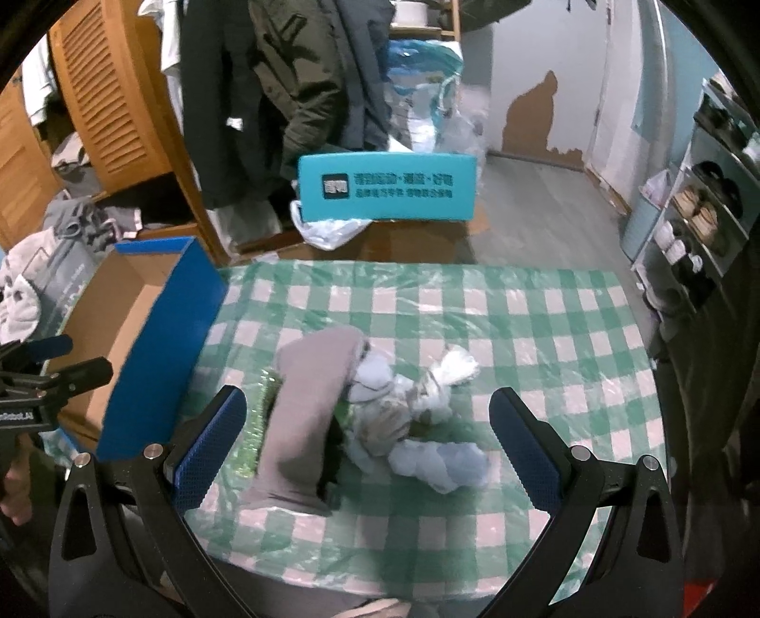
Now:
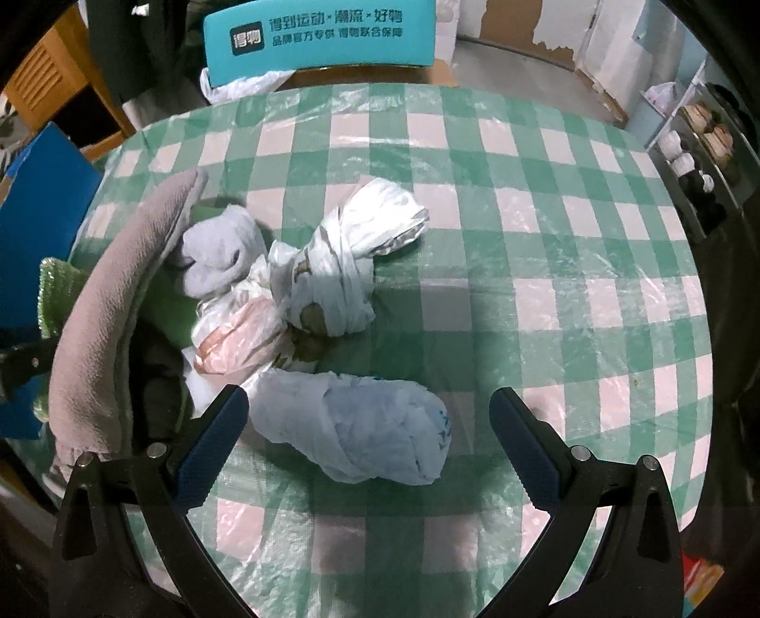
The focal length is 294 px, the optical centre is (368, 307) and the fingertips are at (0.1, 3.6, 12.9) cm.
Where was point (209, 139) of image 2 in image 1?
[334, 291]
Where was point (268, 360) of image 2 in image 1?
[402, 436]
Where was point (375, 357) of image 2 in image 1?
[450, 434]
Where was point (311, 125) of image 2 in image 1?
[406, 294]
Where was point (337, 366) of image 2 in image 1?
[433, 438]
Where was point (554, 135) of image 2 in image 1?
[552, 292]
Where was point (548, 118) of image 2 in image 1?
[550, 280]
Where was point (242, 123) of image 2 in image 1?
[357, 283]
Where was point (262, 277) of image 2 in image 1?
[401, 396]
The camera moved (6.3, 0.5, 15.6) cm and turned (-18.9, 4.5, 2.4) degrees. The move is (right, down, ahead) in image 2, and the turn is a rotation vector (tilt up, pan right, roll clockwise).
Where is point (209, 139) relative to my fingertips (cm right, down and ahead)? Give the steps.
Match in image 1: (334, 291)
Lens distortion: too large to triangulate
Depth ≈ 20.0 cm
Right of the camera ≈ -14.0 cm
Down from the camera ≈ -14.8 cm
From the fingertips = (right, down, depth) − fingertips = (-14.0, -14.8, 20.0) − (0.1, 3.6, 12.9) = (-14.1, -18.4, 7.1) cm
Between the fingers? no
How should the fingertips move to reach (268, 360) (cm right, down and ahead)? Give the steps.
Match in image 1: (402, 436)
Lens distortion: too large to triangulate
Depth ≈ 13.5 cm
Right of the camera ≈ -4.8 cm
Down from the camera ≈ 2.5 cm
From the fingertips = (right, down, depth) − fingertips = (-4.8, 2.5, 13.5) − (0.1, 3.6, 12.9) = (-4.9, -1.1, 0.6) cm
Between the fingers? maybe
